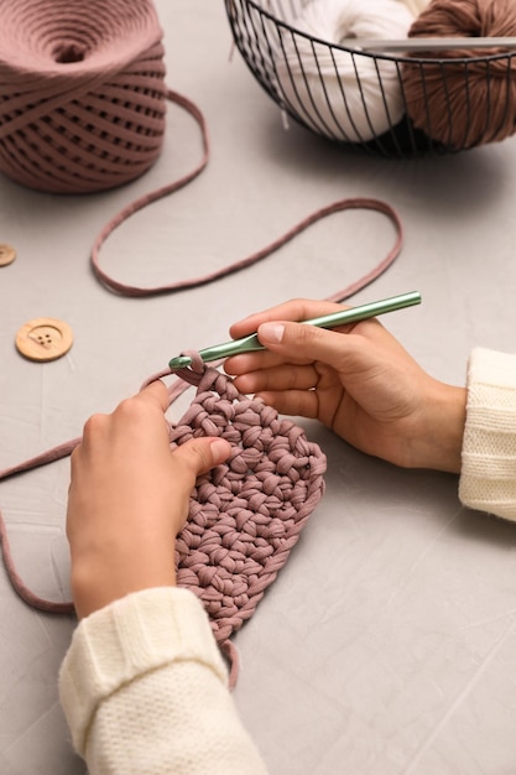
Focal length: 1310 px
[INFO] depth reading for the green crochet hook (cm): 74.4
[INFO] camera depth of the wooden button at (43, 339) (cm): 82.5
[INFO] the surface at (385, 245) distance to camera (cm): 89.2
